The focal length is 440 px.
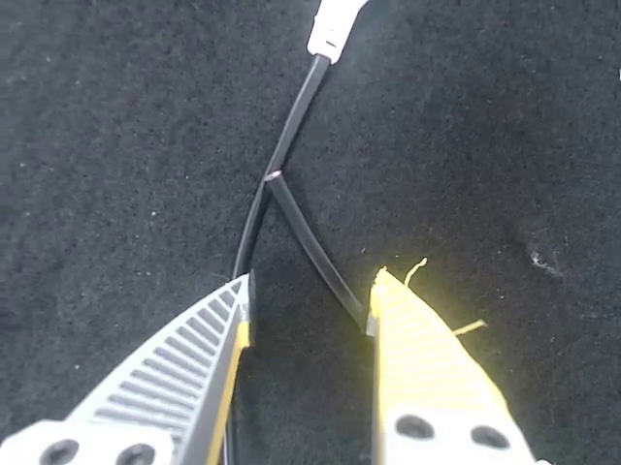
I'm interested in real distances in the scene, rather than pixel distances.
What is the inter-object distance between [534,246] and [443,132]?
4.9 centimetres

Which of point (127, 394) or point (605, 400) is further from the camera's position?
point (605, 400)

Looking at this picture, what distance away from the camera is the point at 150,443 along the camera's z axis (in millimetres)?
71

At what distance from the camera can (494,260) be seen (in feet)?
0.477

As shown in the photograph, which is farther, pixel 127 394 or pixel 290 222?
pixel 290 222

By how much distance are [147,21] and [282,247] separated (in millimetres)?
73

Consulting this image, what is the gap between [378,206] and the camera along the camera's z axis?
0.138 meters

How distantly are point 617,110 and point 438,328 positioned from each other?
111 millimetres

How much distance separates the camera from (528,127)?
0.475ft

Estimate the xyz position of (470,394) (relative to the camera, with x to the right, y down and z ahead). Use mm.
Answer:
(32, 31, 82)

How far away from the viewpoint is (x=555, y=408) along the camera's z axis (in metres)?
0.153

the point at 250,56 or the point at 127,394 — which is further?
the point at 250,56

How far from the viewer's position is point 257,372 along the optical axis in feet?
0.439

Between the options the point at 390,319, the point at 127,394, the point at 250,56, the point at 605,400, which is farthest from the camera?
the point at 605,400

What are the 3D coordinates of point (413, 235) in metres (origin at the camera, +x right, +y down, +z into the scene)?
(0.036, 0.003, 0.140)

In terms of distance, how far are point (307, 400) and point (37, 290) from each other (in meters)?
0.084

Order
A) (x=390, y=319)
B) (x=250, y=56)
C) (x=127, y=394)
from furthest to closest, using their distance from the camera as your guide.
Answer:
1. (x=250, y=56)
2. (x=390, y=319)
3. (x=127, y=394)

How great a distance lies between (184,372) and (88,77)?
8.3cm

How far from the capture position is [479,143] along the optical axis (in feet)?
0.466

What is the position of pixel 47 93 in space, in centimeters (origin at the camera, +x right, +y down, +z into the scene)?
(-6.8, -3.6, 11.9)

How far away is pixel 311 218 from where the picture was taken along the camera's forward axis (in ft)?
0.440

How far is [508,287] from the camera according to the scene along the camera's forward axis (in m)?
0.147

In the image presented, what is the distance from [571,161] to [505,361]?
0.071 m
